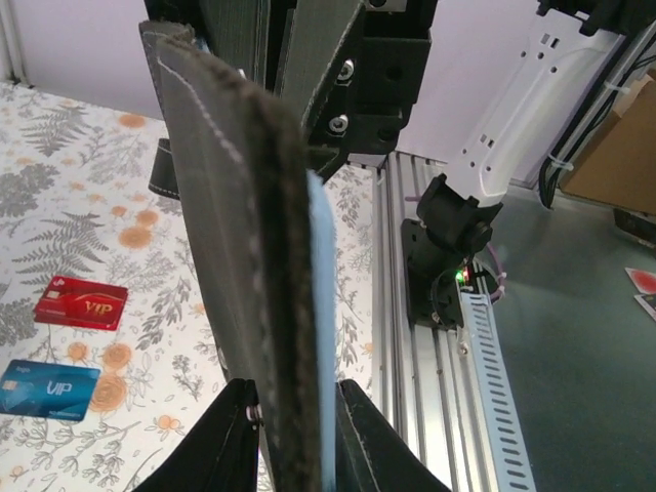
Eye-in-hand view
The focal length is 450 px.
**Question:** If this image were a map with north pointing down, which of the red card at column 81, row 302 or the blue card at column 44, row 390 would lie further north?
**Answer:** the blue card

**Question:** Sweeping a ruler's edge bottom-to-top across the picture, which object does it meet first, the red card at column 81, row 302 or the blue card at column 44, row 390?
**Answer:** the blue card

